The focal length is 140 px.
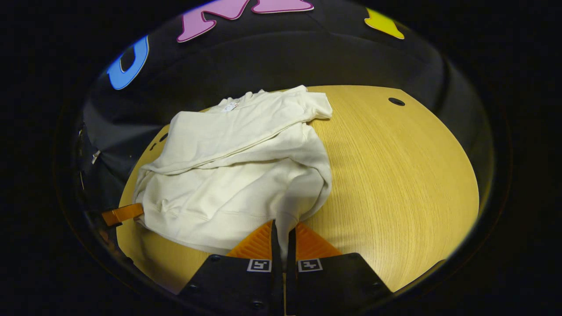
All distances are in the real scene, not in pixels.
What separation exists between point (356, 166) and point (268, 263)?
0.188 metres

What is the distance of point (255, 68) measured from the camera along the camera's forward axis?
332mm

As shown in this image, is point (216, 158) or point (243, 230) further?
point (216, 158)

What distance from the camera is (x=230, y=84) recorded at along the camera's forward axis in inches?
15.02

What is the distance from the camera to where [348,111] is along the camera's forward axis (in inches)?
11.26

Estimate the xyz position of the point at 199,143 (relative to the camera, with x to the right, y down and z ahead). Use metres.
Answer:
(-0.209, -0.051, 0.309)

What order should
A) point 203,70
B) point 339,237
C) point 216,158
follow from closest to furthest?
point 339,237
point 216,158
point 203,70

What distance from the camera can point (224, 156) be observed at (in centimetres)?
24.7

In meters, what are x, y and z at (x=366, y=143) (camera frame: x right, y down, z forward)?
(0.150, -0.036, 0.215)

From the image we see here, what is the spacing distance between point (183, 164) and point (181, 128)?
0.136 meters

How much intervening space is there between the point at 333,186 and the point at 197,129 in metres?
0.368

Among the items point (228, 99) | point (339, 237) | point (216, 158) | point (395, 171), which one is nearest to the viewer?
point (339, 237)

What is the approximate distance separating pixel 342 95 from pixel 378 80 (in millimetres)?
207

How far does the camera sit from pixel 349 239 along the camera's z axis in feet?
0.423

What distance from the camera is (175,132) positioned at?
29.5cm

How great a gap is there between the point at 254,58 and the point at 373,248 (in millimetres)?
525

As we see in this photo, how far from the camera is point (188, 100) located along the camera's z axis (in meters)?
0.415

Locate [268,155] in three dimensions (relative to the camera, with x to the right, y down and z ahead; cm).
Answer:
(-2.1, -1.1, 21.5)

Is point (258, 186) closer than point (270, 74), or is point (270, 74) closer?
point (258, 186)

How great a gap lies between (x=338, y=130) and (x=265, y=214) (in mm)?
214

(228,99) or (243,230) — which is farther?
(228,99)

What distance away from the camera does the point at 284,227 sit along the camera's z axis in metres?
0.118

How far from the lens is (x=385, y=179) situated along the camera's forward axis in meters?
0.165
